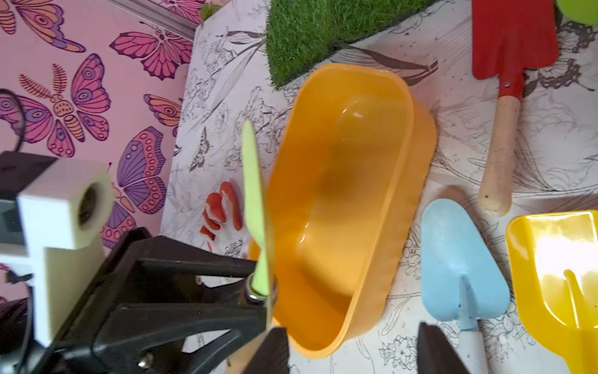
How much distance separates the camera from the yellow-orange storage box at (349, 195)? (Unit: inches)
about 14.9 inches
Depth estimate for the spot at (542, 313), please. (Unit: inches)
about 8.8 inches
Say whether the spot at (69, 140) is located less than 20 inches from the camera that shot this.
no
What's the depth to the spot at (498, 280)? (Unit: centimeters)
about 25.1 centimeters
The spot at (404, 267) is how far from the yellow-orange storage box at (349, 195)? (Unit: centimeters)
about 9.5 centimeters
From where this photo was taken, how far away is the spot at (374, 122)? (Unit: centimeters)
about 36.7 centimeters
